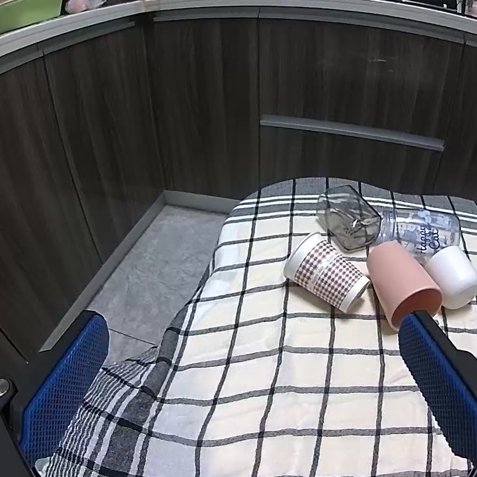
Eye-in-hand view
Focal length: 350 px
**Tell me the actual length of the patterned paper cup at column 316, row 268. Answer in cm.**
9.4 cm

